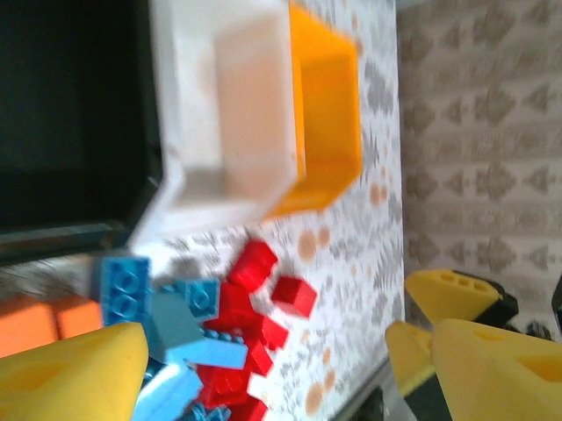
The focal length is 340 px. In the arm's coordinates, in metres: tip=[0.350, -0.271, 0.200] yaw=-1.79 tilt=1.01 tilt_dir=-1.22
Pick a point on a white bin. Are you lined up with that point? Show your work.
White bin: at (223, 74)
Where the gripper would land if lowered straight down: (45, 275)
Error right in the image ≈ 0.130 m
Error up in the image ≈ 0.162 m
Image right, in the arm's axes = (cos(yaw), sin(yaw)) = (cos(-1.79), sin(-1.79)) = (-0.217, -0.976)
Image up, in the arm's axes = (-sin(yaw), cos(yaw)) = (0.976, -0.217)
Move = error right * image right + error up * image up = 0.130 * (-0.217, -0.976) + 0.162 * (0.976, -0.217) = (0.130, -0.162) m
Goal = tip + move = (0.350, -0.271) + (0.130, -0.162) = (0.480, -0.433) m
Distance to move = sqrt(0.130^2 + (-0.162)^2) = 0.208 m
Lined up (within 0.02 m)? 0.208 >= 0.02, so no
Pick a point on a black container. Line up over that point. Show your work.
Black container: at (81, 158)
Where the gripper would land if lowered straight down: (45, 275)
Error right in the image ≈ 0.017 m
Error up in the image ≈ 0.074 m
Image right, in the arm's axes = (cos(yaw), sin(yaw)) = (cos(-1.79), sin(-1.79)) = (-0.217, -0.976)
Image up, in the arm's axes = (-sin(yaw), cos(yaw)) = (0.976, -0.217)
Move = error right * image right + error up * image up = 0.017 * (-0.217, -0.976) + 0.074 * (0.976, -0.217) = (0.069, -0.033) m
Goal = tip + move = (0.350, -0.271) + (0.069, -0.033) = (0.419, -0.304) m
Distance to move = sqrt(0.069^2 + (-0.033)^2) = 0.076 m
Lined up already (within 0.02 m)? 0.076 >= 0.02, so no
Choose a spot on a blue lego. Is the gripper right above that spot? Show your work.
Blue lego: at (124, 282)
Where the gripper would land if lowered straight down: (45, 275)
Error right in the image ≈ 0.039 m
Error up in the image ≈ -0.008 m
Image right, in the arm's axes = (cos(yaw), sin(yaw)) = (cos(-1.79), sin(-1.79)) = (-0.217, -0.976)
Image up, in the arm's axes = (-sin(yaw), cos(yaw)) = (0.976, -0.217)
Move = error right * image right + error up * image up = 0.039 * (-0.217, -0.976) + (-0.008) * (0.976, -0.217) = (-0.016, -0.036) m
Goal = tip + move = (0.350, -0.271) + (-0.016, -0.036) = (0.334, -0.307) m
Distance to move = sqrt((-0.016)^2 + (-0.036)^2) = 0.039 m
Lined up (within 0.02 m)? 0.039 >= 0.02, so no
